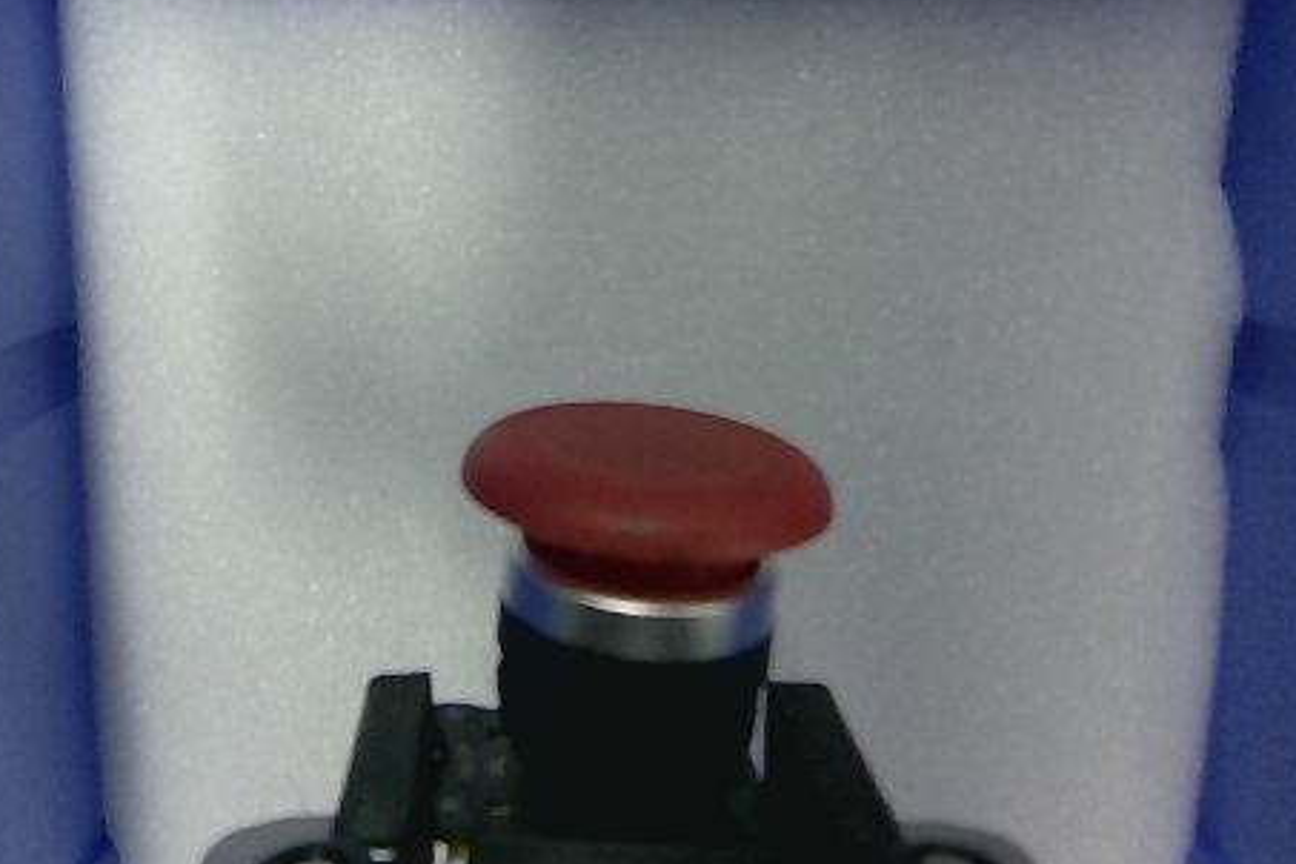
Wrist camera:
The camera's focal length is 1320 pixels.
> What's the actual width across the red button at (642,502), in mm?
It measures about 39 mm.
